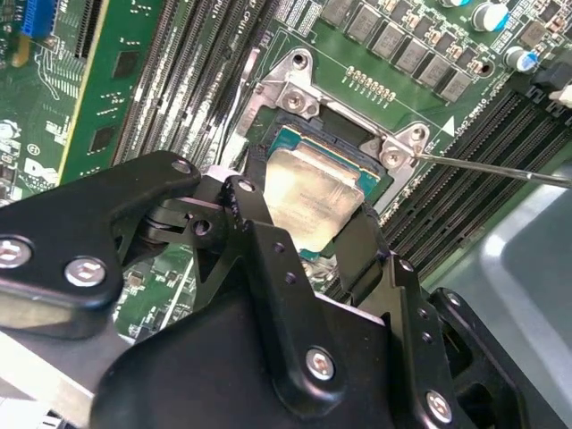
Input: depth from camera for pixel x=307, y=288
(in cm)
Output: About 7.8 centimeters.
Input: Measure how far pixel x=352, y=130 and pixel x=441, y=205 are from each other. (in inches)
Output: That's roughly 2.2 inches.
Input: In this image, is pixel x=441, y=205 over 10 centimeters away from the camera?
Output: Yes
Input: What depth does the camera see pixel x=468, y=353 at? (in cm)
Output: Close to 9.8 centimeters.
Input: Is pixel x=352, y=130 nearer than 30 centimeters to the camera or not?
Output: Yes
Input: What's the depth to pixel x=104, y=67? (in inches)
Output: 4.2 inches.
